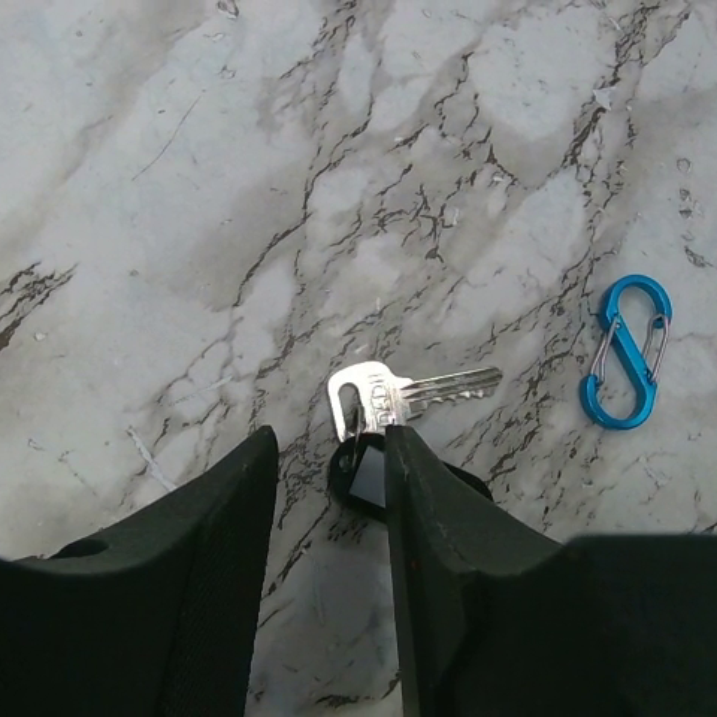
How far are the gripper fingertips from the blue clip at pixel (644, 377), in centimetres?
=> Around 10.1 cm, I'd say.
